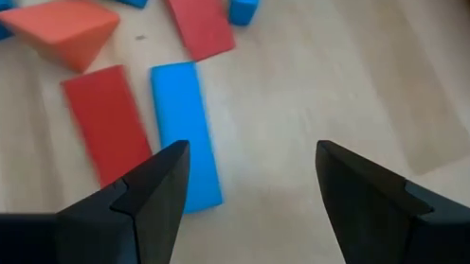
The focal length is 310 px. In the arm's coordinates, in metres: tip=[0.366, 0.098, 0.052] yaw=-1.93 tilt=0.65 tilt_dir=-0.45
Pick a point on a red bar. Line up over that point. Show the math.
Red bar: at (108, 119)
Spot straight below the gripper: (235, 162)
Gap right in the picture ≈ -0.063 m
Gap up in the picture ≈ 0.018 m
Picture right, in the arm's axes = (cos(yaw), sin(yaw)) = (cos(-1.93), sin(-1.93)) = (-0.352, -0.936)
Picture up, in the arm's axes = (-sin(yaw), cos(yaw)) = (0.936, -0.352)
Move = gap right × picture right + gap up × picture up = -0.063 × (-0.352, -0.936) + 0.018 × (0.936, -0.352) = (0.039, 0.053) m
Goal = tip + move = (0.366, 0.098) + (0.039, 0.053) = (0.405, 0.151) m
Length of the move = √(0.039² + 0.053²) = 0.066 m
Lined up before moving (within 0.02 m)? 0.066 ≥ 0.02, so no
